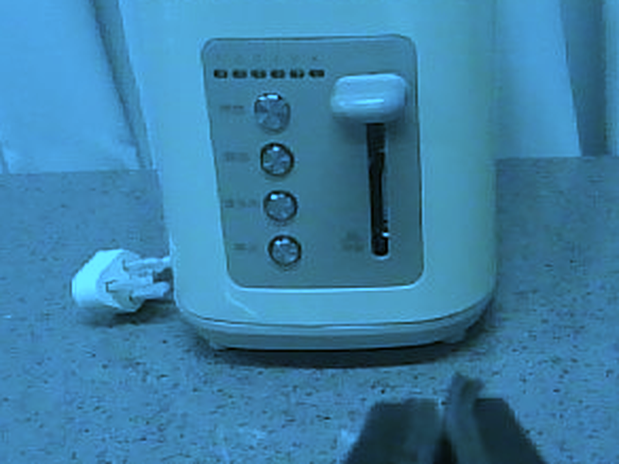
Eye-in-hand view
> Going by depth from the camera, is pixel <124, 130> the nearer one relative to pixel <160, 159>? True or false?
False.
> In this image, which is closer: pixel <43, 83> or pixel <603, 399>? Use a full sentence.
Looking at pixel <43, 83> and pixel <603, 399>, the camera sits closer to pixel <603, 399>.
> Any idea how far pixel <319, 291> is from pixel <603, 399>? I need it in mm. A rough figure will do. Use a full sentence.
Measured in 3D, the distance from pixel <319, 291> to pixel <603, 399> is 129 millimetres.
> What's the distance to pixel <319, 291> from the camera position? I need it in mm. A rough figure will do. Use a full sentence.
Along the camera's viewing axis, pixel <319, 291> is 446 millimetres out.
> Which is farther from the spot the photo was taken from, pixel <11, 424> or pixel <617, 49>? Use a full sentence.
Of pixel <11, 424> and pixel <617, 49>, the camera is farther from pixel <617, 49>.
